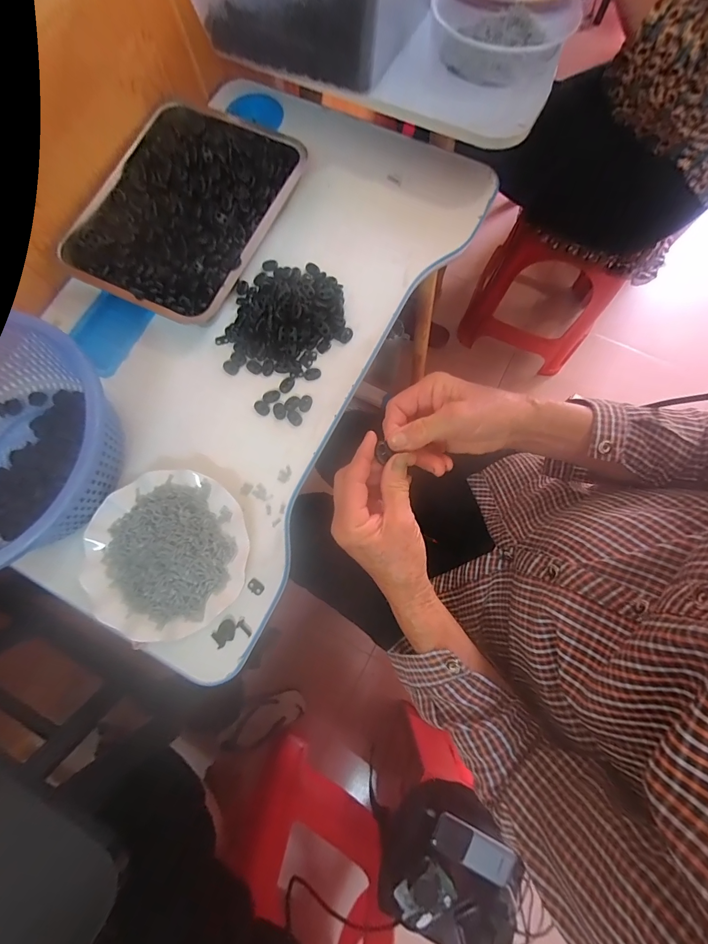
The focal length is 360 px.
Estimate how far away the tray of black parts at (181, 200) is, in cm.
50.3
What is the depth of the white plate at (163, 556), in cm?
41.2
